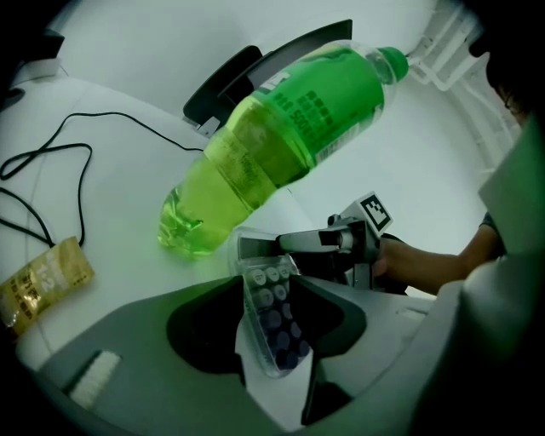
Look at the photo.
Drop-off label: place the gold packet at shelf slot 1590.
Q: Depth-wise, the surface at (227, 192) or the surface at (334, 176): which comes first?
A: The surface at (227, 192).
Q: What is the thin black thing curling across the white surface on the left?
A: It looks like a black cable.
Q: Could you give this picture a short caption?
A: Gripper view of a cluttered white surface
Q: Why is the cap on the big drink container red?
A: The cap isn't red; it's green.
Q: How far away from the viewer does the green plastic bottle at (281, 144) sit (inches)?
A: About 2.2 inches from the camera.
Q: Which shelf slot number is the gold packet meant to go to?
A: The gold packet is meant to go to shelf slot 1590.
